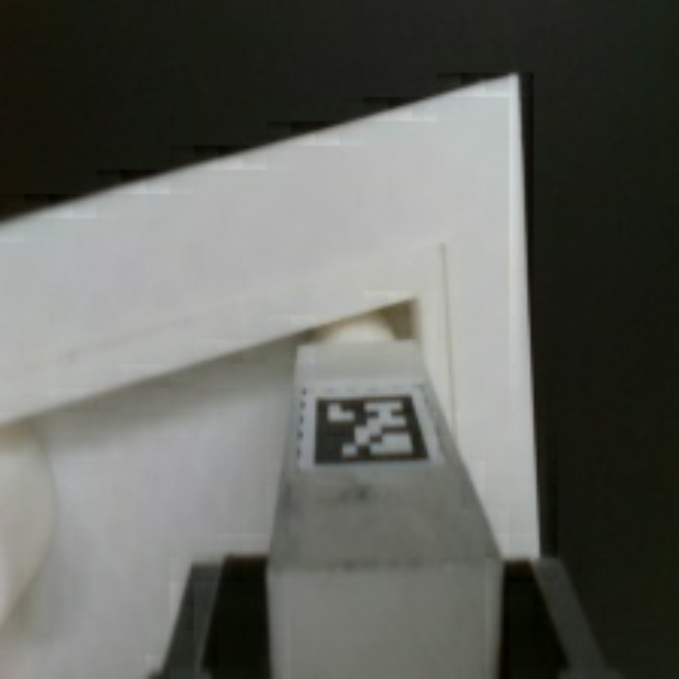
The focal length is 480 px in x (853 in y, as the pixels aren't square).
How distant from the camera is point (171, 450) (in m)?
0.151

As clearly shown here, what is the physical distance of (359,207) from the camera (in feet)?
0.385

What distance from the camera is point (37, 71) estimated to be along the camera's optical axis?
0.138 metres

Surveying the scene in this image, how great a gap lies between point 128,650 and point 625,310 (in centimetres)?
17.4

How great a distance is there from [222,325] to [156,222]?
0.021 meters

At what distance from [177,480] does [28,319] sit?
5.1 centimetres

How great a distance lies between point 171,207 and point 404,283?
0.058 meters

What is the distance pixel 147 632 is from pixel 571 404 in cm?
14.6

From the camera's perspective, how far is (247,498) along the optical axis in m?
0.154

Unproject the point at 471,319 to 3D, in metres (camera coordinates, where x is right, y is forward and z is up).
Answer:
(0.032, 0.122, 0.002)

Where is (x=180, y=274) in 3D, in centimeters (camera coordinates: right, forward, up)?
(-4.0, 11.8, 0.8)

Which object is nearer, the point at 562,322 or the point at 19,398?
the point at 19,398

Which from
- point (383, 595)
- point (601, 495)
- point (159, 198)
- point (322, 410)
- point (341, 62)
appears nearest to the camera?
point (383, 595)

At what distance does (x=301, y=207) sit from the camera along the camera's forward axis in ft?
0.384

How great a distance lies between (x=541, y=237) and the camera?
0.490ft

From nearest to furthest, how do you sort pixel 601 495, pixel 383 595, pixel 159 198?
1. pixel 383 595
2. pixel 159 198
3. pixel 601 495

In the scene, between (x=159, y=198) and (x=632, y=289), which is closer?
(x=159, y=198)

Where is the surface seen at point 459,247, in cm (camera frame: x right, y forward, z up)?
(2.9, 11.9, 1.2)

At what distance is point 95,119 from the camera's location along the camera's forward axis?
140mm

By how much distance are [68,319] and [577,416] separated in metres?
0.151

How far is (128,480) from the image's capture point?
15.2 centimetres

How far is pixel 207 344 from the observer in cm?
12.1

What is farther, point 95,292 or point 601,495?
point 601,495
